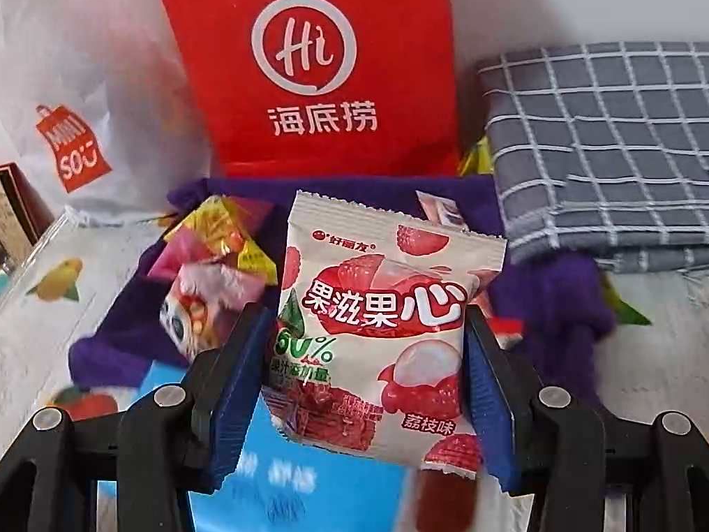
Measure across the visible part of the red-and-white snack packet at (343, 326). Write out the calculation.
True size ≈ 4.7 cm
Endpoints: (279, 315), (462, 347)
Size in the image = √((462 − 279)² + (347 − 315)²) = 186 px
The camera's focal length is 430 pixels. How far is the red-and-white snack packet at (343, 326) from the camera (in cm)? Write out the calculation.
Distance = focal length × true size ÷ size in the image = 430 × 4.7 ÷ 186 = 10.9 cm
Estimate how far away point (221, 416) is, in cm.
7.3
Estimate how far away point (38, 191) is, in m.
0.66
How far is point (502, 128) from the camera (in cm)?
33.6
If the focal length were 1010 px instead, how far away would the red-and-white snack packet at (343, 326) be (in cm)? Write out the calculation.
Distance = focal length × true size ÷ size in the image = 1010 × 4.7 ÷ 186 = 25.5 cm
